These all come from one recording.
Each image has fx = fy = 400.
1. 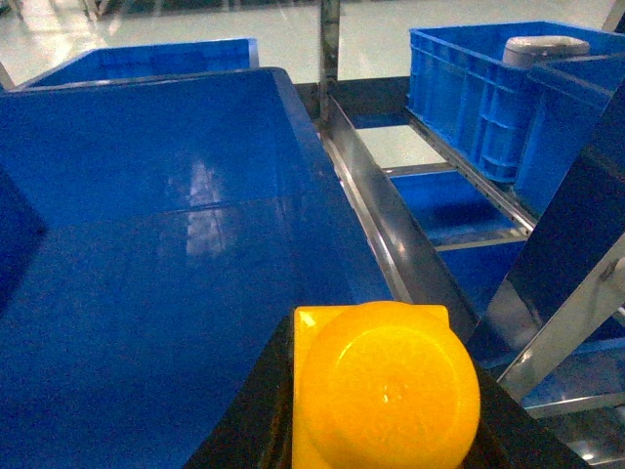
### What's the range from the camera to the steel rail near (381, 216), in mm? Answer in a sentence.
From where the picture was taken, the steel rail near (381, 216) is about 547 millimetres away.

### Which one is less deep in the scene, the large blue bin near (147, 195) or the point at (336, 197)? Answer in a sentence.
Between the large blue bin near (147, 195) and the point at (336, 197), the lens is nearest to the point at (336, 197).

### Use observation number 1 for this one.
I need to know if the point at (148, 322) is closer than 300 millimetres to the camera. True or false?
False.

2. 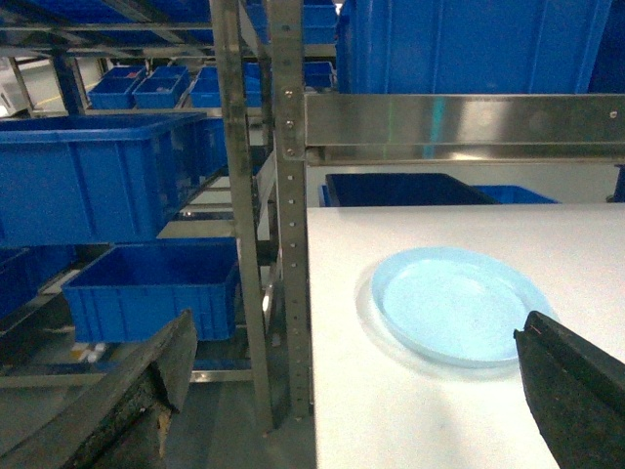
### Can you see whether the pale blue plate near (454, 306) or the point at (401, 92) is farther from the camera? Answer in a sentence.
Checking the pale blue plate near (454, 306) against the point at (401, 92), the farther from the camera turns out to be the point at (401, 92).

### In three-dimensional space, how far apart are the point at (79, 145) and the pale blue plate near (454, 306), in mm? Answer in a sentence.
The distance of the point at (79, 145) from the pale blue plate near (454, 306) is about 543 millimetres.

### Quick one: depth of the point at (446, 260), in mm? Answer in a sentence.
The estimated depth of the point at (446, 260) from the camera is 496 millimetres.

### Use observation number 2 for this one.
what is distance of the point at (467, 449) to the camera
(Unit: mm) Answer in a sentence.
The depth of the point at (467, 449) is 286 millimetres.

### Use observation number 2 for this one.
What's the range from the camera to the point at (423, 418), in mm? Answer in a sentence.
Along the camera's viewing axis, the point at (423, 418) is 309 millimetres out.

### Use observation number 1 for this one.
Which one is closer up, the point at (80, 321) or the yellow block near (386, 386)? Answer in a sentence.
Between the yellow block near (386, 386) and the point at (80, 321), the nearer to the camera turns out to be the yellow block near (386, 386).

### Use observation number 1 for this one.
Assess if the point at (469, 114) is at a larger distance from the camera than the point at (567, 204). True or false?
True.

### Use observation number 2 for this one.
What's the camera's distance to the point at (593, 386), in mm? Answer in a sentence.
The point at (593, 386) sits 76 millimetres from the camera.

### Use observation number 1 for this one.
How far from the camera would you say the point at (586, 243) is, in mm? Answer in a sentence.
Judging by eye, the point at (586, 243) is 175 millimetres from the camera.

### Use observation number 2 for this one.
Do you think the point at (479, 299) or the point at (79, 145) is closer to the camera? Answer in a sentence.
Of the point at (479, 299) and the point at (79, 145), the camera is closer to the point at (479, 299).

